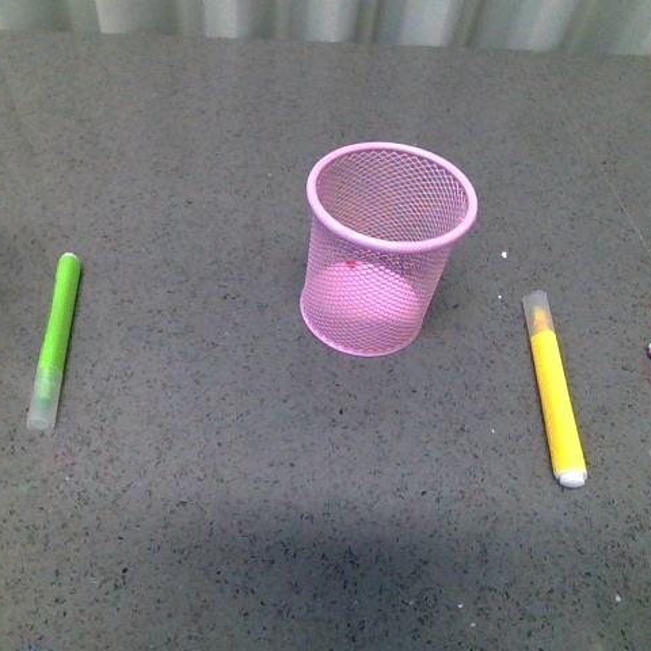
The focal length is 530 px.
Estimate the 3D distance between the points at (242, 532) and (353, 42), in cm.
57.0
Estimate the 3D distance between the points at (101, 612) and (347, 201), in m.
0.270
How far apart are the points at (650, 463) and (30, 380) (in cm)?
36.0
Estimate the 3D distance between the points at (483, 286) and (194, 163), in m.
0.257
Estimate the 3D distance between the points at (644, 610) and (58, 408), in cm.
31.6
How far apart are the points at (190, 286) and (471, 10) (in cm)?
56.7
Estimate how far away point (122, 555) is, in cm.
26.2
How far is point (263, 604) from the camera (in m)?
0.249
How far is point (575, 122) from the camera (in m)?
0.510
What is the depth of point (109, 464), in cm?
29.1
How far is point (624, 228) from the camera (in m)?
0.416
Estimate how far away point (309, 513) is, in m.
0.276
